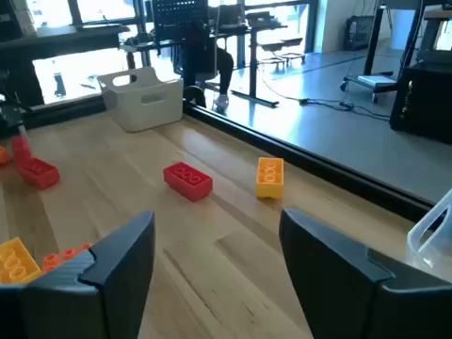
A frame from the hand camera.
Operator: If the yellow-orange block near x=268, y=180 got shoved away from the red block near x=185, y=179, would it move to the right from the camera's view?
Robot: yes
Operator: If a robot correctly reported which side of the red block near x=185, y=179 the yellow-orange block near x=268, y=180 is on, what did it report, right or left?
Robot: right
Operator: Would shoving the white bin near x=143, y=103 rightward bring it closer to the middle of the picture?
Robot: yes
